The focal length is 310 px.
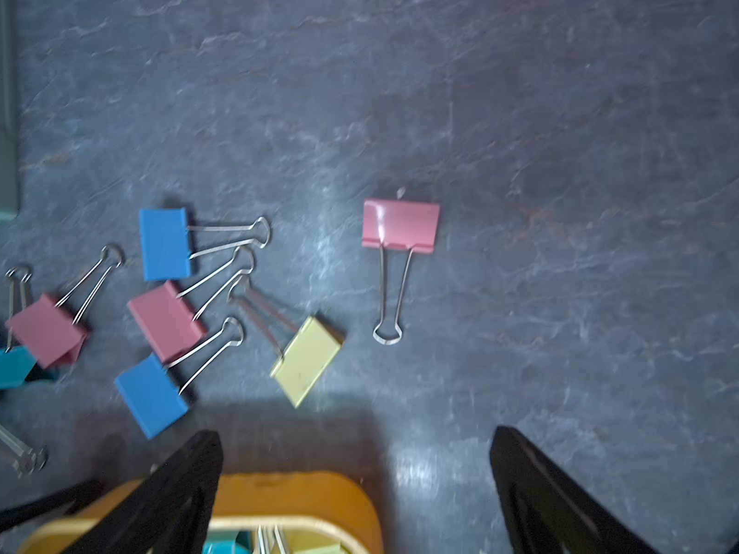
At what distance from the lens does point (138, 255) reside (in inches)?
9.85

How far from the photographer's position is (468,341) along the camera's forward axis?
0.748 feet

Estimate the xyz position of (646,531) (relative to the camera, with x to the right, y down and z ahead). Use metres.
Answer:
(0.182, 0.157, 0.218)

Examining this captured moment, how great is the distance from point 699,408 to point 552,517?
0.745ft

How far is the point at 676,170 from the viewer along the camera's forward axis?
0.217 metres

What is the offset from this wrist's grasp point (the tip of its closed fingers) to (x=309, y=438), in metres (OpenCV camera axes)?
(-0.042, 0.066, 0.142)

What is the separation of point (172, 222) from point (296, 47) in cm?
16.0

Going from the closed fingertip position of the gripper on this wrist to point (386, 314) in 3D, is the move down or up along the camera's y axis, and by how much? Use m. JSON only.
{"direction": "up", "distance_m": 0.024}

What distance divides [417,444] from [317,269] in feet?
0.464

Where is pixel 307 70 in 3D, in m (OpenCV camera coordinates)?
(-0.049, -0.150, 0.238)

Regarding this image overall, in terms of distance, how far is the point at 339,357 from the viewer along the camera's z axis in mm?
236

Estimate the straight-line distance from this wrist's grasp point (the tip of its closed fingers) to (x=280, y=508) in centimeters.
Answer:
12.9

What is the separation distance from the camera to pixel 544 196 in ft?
0.735

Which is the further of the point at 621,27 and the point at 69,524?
the point at 621,27

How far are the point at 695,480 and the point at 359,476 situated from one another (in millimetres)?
220

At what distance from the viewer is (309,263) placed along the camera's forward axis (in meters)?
0.238

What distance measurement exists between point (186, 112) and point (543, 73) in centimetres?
27.4

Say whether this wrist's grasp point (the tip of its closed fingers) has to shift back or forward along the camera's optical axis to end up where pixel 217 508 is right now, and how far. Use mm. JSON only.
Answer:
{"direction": "forward", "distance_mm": 93}

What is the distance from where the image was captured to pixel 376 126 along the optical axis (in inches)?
9.20

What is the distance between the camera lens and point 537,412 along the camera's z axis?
22.4 centimetres

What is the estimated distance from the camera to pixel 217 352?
0.782ft

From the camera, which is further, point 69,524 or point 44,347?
point 44,347

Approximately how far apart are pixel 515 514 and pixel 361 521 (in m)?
0.143

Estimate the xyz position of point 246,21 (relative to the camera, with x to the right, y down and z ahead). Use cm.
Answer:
(-9.9, -19.2, 24.3)

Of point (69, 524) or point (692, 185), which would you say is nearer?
point (69, 524)
